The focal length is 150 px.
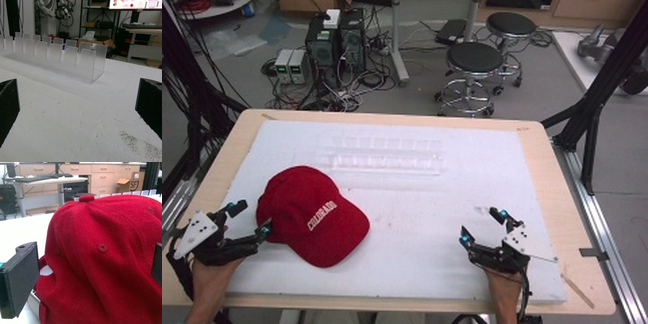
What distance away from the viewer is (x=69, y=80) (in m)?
0.305

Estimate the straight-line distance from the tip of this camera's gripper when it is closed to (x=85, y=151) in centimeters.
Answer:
8.1

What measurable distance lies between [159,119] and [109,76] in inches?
10.13

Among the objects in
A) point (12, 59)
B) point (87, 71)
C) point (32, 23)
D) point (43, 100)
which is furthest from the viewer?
point (32, 23)

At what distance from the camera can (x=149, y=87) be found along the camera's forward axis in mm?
99

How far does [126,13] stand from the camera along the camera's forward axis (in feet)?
9.716

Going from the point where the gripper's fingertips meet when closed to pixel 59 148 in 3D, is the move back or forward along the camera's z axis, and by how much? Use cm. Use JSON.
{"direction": "forward", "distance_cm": 4.1}

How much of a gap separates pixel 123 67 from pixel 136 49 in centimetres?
153.7

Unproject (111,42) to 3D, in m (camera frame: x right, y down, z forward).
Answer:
(0.535, -0.679, 2.699)

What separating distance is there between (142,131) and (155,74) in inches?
8.73

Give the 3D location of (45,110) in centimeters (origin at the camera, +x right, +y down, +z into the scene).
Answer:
(-5.1, 4.3, 20.7)

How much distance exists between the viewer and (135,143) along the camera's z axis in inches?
6.83

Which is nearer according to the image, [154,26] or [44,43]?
[44,43]

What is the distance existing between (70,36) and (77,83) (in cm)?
329.7

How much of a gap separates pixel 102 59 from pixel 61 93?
13.3 cm

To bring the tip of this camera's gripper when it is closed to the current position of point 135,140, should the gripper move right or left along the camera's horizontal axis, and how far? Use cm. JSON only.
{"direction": "right", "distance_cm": 6.8}

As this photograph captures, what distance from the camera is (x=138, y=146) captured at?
0.560 feet

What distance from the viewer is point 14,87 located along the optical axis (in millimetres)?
97

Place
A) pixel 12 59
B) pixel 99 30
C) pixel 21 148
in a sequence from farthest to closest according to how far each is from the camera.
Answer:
pixel 99 30 > pixel 12 59 > pixel 21 148

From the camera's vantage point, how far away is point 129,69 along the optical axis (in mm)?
392

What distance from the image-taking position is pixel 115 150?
162 mm

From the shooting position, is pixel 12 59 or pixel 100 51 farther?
pixel 12 59

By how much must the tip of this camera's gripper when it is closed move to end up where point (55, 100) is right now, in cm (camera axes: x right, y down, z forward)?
(-3.6, 2.5, 12.3)

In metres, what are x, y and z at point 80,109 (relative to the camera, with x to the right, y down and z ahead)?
(-0.002, 0.042, 0.219)

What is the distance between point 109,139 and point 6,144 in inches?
4.56

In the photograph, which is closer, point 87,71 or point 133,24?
point 87,71

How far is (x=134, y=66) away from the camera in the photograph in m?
0.412
